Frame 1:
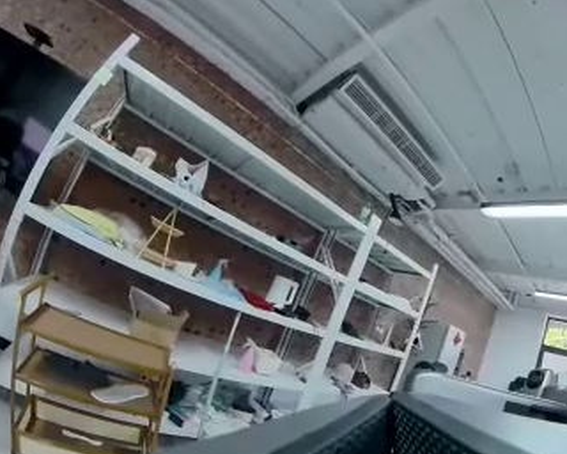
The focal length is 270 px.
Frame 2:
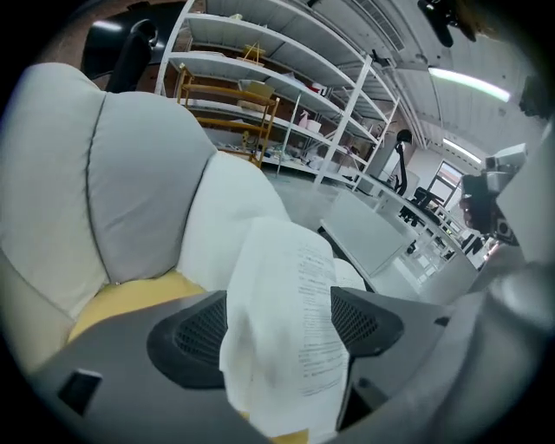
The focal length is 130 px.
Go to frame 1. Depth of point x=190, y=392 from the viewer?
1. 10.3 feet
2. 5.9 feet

2.

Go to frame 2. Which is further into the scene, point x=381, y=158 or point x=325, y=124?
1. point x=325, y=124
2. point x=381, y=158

2.

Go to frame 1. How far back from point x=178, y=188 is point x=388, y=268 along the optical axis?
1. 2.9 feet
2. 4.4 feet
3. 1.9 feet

2.

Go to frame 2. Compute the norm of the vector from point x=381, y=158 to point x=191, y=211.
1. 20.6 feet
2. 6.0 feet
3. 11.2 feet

3.

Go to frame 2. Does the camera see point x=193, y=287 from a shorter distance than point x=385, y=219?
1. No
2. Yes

2.

